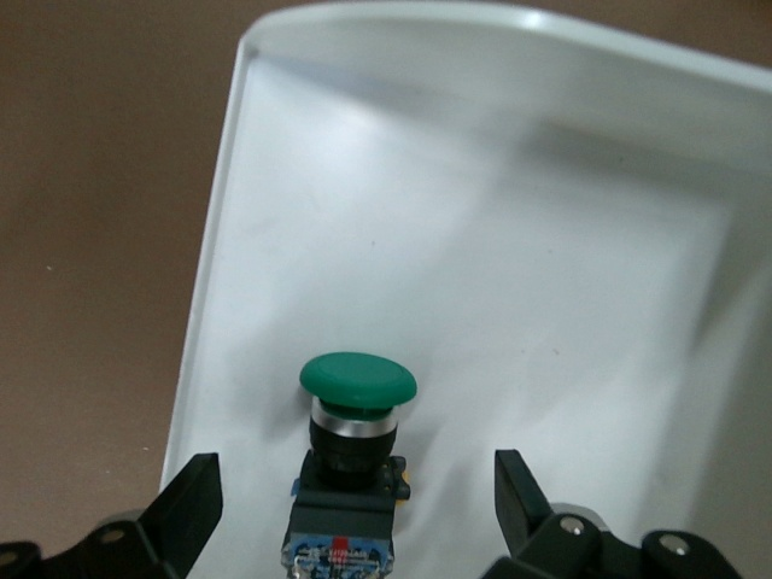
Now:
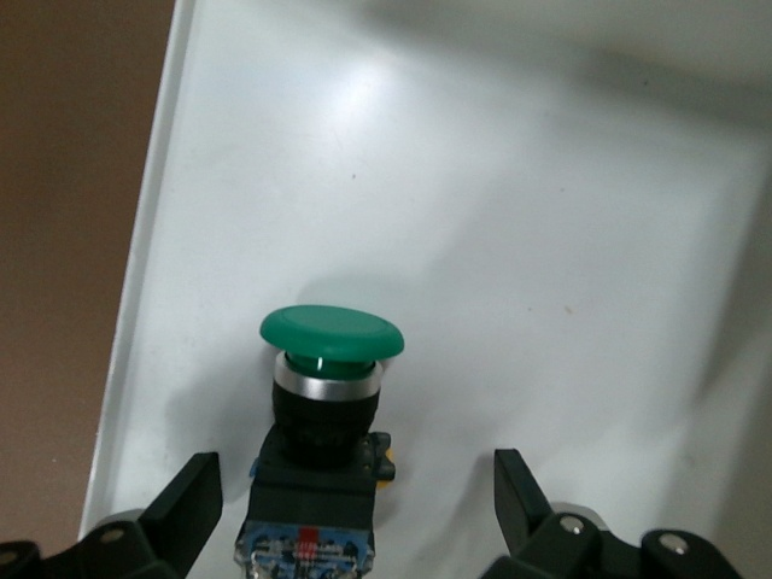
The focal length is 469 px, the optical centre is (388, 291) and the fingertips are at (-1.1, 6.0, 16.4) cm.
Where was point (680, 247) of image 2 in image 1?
[654, 296]
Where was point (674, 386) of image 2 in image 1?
[648, 416]
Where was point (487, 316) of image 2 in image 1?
[487, 357]
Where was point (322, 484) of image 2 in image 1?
[351, 502]
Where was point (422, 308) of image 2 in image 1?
[432, 351]
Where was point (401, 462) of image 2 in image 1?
[415, 480]
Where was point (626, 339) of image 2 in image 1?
[606, 375]
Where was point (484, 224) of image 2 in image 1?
[483, 281]
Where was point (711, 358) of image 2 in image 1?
[679, 392]
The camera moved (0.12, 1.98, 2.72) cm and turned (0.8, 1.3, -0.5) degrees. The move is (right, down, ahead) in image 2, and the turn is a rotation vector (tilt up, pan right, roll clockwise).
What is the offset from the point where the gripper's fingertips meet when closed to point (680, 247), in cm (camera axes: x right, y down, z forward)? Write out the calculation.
In image 1: (654, 296)
Lens distortion: small
With the camera's turn undone = (654, 296) rotated by (-0.8, -1.3, 0.5) degrees = (640, 305)
Parallax in y = 305 - 247 = 58 px
Pixels from centre = 305 - 291 = 14 px
Depth = (focal length * move down - pixels from centre * move ahead) / parallax = (469 * 1.98 - 14 * 2.72) / 58 = (928.62 - 38.08) / 58 = 890.54 / 58 = 15.4 cm
Right of the camera = (x - centre x) * depth / focal length = (680 - 388) * 15.4 / 469 = 9.6 cm
Down from the camera = (y - centre y) * depth / focal length = (247 - 291) * 15.4 / 469 = -1.4 cm
From the fingertips = (right, down, depth) - fingertips = (9.6, -1.4, 15.4) - (-1.1, 6.0, 16.4) = (10.7, -7.4, -1.0) cm
Is that point where the fingertips would close? no
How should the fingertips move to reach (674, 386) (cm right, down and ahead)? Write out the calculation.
In image 1: (648, 416)
Lens distortion: small
With the camera's turn undone = (648, 416) rotated by (-0.8, -1.3, 0.5) degrees = (634, 424)
Parallax in x = 634 - 674 = -40 px
Pixels from centre = 634 - 388 = 246 px
Depth = (focal length * move right - pixels from centre * move ahead) / parallax = (469 * 0.12 - 246 * 2.72) / (-40) = (56.28 - 669.12) / (-40) = -612.84 / (-40) = 15.3 cm
Right of the camera: about 9.5 cm
Down from the camera: about 3.1 cm
From the fingertips = (right, down, depth) - fingertips = (9.5, 3.1, 15.3) - (-1.1, 6.0, 16.4) = (10.6, -2.9, -1.1) cm
Is that point where the fingertips would close? no
